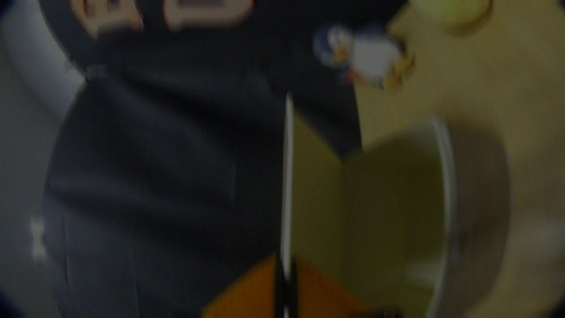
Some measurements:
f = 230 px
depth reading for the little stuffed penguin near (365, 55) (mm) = 421
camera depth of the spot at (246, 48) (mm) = 804
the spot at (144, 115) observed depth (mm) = 877
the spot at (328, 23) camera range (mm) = 620
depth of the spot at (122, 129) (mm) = 841
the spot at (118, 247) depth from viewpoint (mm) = 676
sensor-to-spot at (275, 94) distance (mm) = 920
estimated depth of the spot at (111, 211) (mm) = 719
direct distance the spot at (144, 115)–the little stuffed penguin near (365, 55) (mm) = 909
